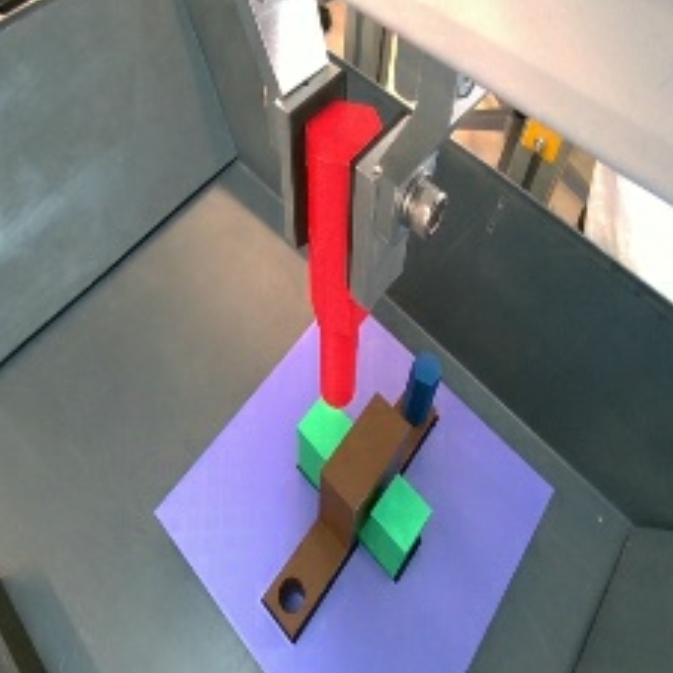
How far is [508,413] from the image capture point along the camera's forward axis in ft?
1.566

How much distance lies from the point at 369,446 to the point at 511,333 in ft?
0.669

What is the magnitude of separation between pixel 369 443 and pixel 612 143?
25.5 cm

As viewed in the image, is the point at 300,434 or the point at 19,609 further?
the point at 19,609

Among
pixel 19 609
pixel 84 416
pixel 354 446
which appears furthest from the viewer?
pixel 84 416

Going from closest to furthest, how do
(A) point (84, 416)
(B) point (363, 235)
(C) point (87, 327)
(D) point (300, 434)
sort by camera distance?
1. (B) point (363, 235)
2. (D) point (300, 434)
3. (A) point (84, 416)
4. (C) point (87, 327)

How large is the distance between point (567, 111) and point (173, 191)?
1.829 ft

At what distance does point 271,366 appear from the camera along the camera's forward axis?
0.480 m

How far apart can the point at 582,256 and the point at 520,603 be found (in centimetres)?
22.3

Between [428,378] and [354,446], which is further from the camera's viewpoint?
[428,378]

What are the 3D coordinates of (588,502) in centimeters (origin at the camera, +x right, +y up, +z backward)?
(23.5, -11.7, -43.8)

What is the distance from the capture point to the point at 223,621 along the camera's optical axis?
377mm

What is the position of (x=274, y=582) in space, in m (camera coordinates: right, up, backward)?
(-0.045, -0.134, -0.333)

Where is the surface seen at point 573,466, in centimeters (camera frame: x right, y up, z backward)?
(22.8, -9.4, -45.1)

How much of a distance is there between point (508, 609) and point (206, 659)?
254 mm

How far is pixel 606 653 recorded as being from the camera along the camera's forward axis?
0.366 meters

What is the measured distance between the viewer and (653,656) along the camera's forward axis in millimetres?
345

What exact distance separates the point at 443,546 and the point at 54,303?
435mm

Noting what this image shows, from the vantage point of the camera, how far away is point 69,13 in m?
0.490

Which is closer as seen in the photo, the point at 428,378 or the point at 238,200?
the point at 428,378

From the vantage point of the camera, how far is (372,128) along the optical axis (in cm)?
13.2

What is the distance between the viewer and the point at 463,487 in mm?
381

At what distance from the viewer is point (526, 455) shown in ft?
1.499
